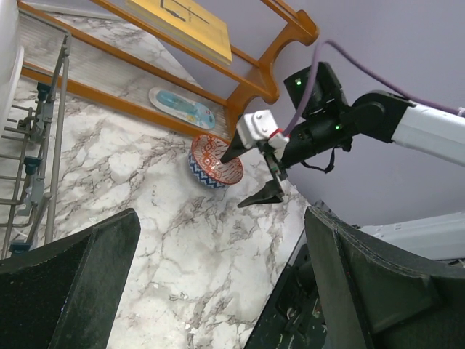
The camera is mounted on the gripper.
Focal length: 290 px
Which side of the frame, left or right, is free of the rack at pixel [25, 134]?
right
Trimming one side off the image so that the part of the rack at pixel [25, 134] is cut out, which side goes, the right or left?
left
